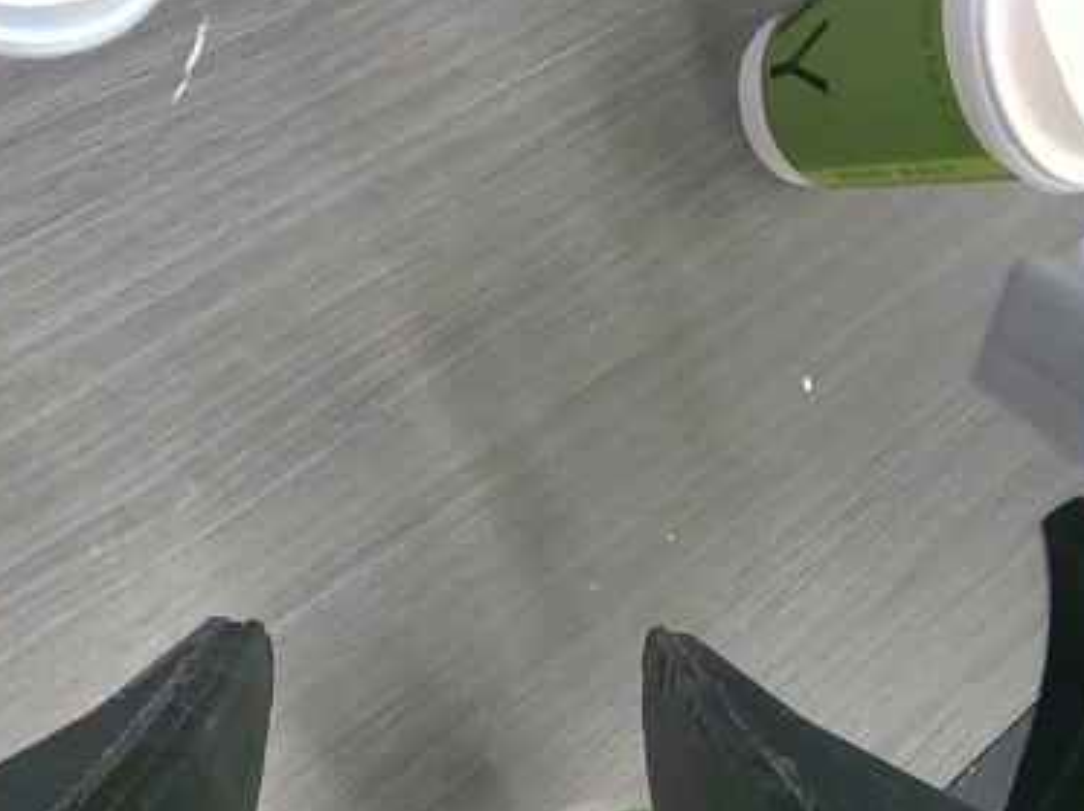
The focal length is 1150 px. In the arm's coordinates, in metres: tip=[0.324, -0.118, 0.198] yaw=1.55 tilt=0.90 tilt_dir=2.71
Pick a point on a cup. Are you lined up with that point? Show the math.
Cup: at (1027, 45)
Going straight down, the gripper lands at: (156, 522)
Gap right in the picture ~ 0.194 m
Gap up in the picture ~ 0.123 m
Picture right, in the arm's axes = (cos(yaw), sin(yaw)) = (cos(1.55), sin(1.55)) = (0.021, 1.000)
Picture up, in the arm's axes = (-sin(yaw), cos(yaw)) = (-1.000, 0.021)
Move = gap right * picture right + gap up * picture up = 0.194 * (0.021, 1.000) + 0.123 * (-1.000, 0.021) = (-0.119, 0.197) m
New position = tip + move = (0.324, -0.118) + (-0.119, 0.197) = (0.205, 0.079) m
Distance to move = sqrt((-0.119)**2 + 0.197**2) = 0.230 m
Lined up (within 0.02 m)? 0.230 >= 0.02, so no
